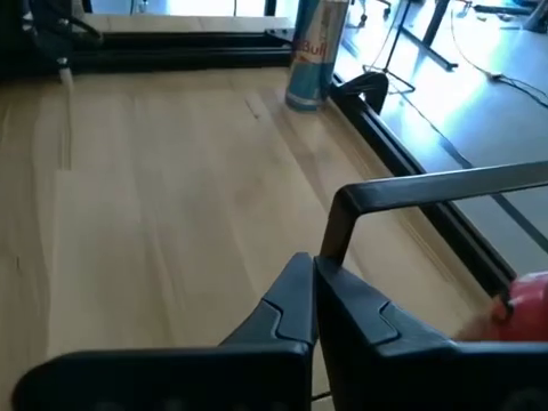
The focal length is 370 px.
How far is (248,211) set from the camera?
322 mm

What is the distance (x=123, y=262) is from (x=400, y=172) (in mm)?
269

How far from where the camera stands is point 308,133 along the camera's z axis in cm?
41.3

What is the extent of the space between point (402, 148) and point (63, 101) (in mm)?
360

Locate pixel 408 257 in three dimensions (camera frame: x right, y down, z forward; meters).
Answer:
(0.114, 0.044, 0.310)

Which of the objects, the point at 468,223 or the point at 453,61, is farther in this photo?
the point at 453,61

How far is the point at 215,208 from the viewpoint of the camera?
1.046ft

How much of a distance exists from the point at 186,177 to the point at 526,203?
189.9cm

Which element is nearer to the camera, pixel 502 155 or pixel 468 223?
pixel 468 223

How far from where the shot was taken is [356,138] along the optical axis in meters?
0.420

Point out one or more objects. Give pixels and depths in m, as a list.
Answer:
- slim blue can (313,51): 0.404 m

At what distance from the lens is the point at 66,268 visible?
26.2 centimetres

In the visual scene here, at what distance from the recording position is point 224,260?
0.931ft

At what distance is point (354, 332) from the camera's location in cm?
6.5

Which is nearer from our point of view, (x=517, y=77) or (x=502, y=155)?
(x=502, y=155)

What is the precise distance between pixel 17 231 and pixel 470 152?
2138 mm

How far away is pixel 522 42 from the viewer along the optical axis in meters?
3.262

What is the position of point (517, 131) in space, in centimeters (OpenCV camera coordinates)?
(148.7, -44.9, 219.4)
